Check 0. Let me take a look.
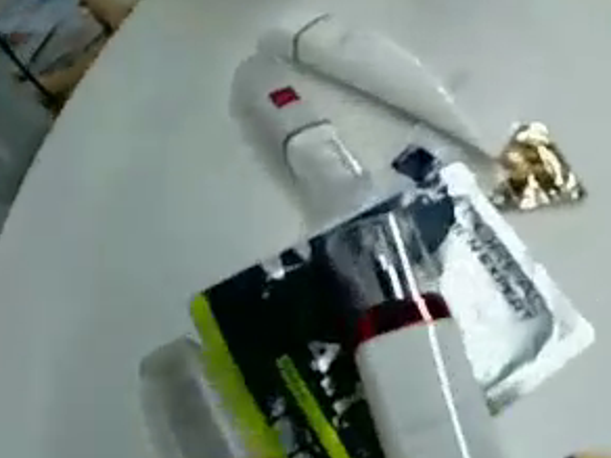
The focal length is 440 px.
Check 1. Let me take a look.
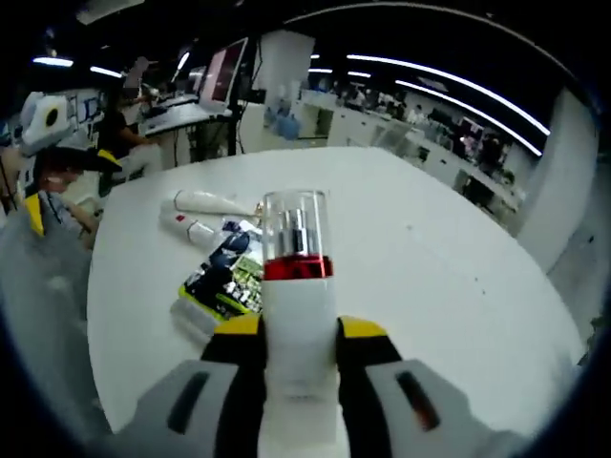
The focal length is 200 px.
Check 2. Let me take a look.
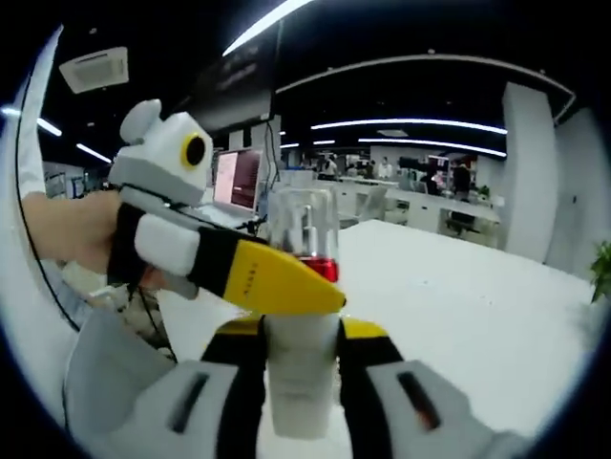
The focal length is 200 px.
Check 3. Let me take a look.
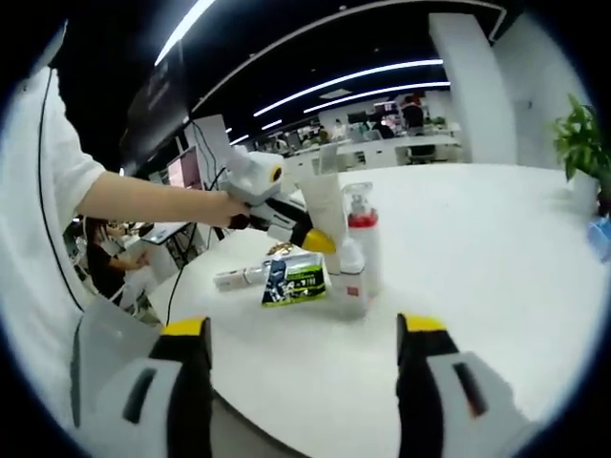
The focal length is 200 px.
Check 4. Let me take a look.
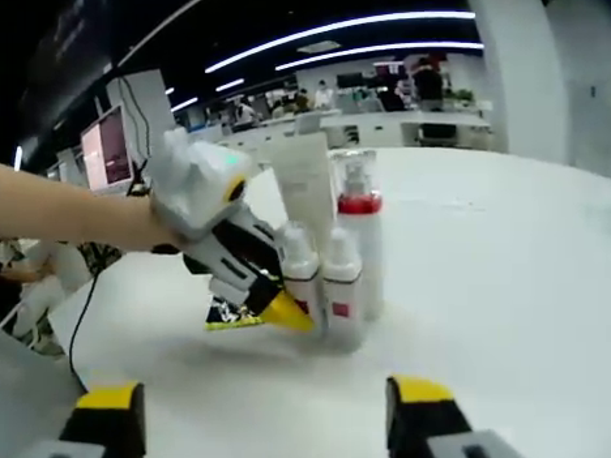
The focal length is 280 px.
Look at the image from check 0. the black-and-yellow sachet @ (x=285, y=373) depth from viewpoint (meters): 0.180
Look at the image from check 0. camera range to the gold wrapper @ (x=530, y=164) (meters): 0.233
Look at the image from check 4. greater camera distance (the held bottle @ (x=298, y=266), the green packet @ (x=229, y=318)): green packet
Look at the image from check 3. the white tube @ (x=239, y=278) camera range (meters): 0.397
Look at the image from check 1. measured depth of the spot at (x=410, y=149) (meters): 3.144
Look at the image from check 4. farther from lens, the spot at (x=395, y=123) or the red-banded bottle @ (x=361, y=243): spot at (x=395, y=123)
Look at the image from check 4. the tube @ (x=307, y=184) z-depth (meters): 0.246
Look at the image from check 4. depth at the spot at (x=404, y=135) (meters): 2.228
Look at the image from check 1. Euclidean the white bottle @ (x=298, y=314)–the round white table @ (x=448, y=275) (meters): 0.340
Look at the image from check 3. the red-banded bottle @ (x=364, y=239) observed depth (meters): 0.243
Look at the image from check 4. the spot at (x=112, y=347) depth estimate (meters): 0.277
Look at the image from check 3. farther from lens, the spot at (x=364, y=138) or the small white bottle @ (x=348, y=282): spot at (x=364, y=138)
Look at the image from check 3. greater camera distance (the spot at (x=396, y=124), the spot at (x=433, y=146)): spot at (x=396, y=124)
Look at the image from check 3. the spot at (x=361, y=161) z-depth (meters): 3.913
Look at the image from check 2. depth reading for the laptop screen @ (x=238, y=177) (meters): 0.703
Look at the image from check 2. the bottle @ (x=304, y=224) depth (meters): 0.105
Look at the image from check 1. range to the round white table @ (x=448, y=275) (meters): 0.290
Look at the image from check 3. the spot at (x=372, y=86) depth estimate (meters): 4.458
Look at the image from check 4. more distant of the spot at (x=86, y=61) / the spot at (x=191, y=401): spot at (x=86, y=61)
